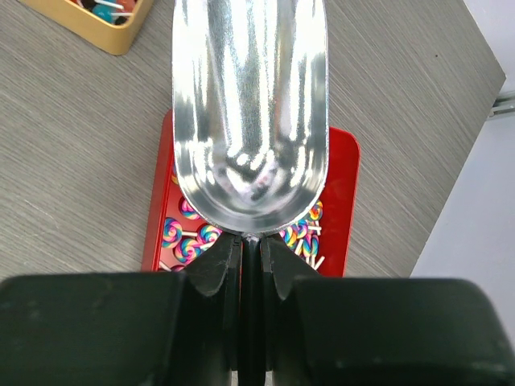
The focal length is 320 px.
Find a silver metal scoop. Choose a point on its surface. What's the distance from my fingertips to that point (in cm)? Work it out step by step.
Where the fingertips would meet: at (252, 230), depth: about 14.9 cm
Silver metal scoop: at (249, 59), depth: about 11.5 cm
Ahead = object depth - fingertip depth = 11.5 - 14.9 = -3.4 cm
Right of the fingertips: about 0.0 cm
Down from the fingertips: about -6.6 cm
Straight-line distance = sqrt(ahead^2 + right^2 + down^2) = sqrt((-3.4)^2 + 0.0^2 + (-6.6)^2) = 7.4 cm
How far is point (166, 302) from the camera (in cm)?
3.6
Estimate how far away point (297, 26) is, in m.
0.11
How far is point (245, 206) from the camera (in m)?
0.12
